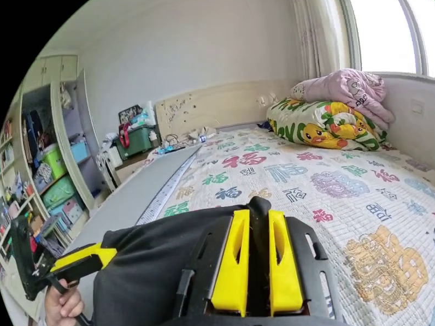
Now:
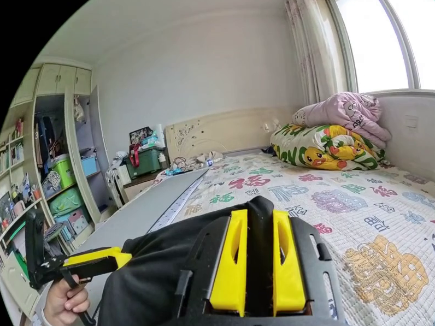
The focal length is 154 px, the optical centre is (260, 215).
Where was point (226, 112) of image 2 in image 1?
[220, 86]
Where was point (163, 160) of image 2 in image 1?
[154, 138]
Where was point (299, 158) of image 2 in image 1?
[297, 135]
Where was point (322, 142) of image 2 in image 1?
[323, 119]
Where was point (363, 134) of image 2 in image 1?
[366, 113]
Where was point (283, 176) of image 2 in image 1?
[281, 153]
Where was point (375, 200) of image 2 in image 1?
[377, 185]
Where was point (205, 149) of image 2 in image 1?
[197, 124]
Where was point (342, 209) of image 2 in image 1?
[343, 194]
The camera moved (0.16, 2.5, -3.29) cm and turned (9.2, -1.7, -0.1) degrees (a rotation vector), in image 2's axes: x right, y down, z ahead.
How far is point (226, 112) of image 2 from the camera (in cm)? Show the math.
Match in image 1: (220, 86)
Lens distortion: too large to triangulate
Estimated depth ≈ 198.0 cm
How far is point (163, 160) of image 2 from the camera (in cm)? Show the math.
Match in image 1: (154, 138)
Lens distortion: too large to triangulate
Estimated depth ≈ 197.3 cm
